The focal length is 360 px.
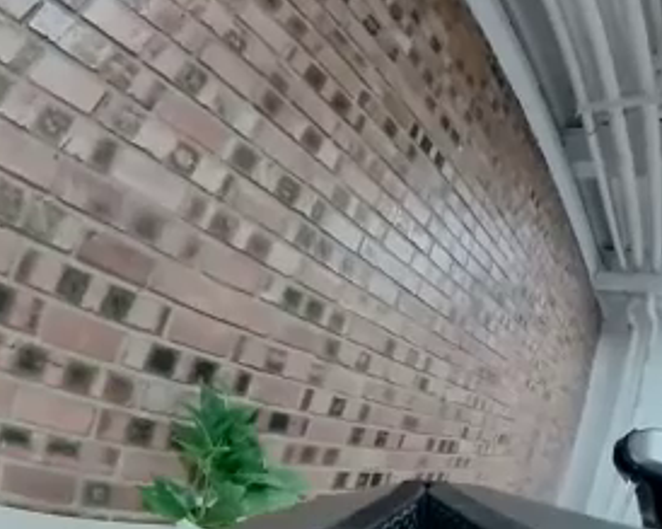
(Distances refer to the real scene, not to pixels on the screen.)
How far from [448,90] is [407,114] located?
233 millimetres

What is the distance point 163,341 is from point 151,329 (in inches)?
1.10

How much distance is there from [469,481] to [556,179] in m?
1.564

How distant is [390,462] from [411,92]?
1.030 meters

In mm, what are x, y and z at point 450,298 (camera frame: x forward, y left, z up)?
(1083, -368, -101)

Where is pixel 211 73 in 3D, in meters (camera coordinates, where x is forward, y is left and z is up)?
(0.611, 0.212, 0.327)

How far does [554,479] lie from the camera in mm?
2178

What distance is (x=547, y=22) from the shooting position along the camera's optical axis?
4.977ft

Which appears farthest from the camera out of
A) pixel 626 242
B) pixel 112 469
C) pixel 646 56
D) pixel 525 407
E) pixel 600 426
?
pixel 600 426

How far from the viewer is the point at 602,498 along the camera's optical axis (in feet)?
6.475

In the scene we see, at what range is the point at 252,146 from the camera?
66.9 centimetres

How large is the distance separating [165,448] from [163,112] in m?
0.544

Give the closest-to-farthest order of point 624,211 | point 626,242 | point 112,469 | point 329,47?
point 112,469 < point 329,47 < point 624,211 < point 626,242

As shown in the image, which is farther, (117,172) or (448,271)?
(448,271)

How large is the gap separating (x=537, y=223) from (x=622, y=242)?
3.772 ft

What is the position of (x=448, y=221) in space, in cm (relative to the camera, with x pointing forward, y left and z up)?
(105.8, -34.6, 13.7)

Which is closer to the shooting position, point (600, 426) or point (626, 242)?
point (626, 242)

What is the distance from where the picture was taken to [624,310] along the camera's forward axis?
2.578m

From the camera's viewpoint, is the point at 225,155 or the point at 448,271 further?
the point at 448,271

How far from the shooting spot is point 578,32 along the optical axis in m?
1.119

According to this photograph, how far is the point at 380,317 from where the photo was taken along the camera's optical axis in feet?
2.928

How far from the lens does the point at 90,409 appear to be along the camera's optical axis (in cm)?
50.5

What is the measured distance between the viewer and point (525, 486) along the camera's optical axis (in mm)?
1719
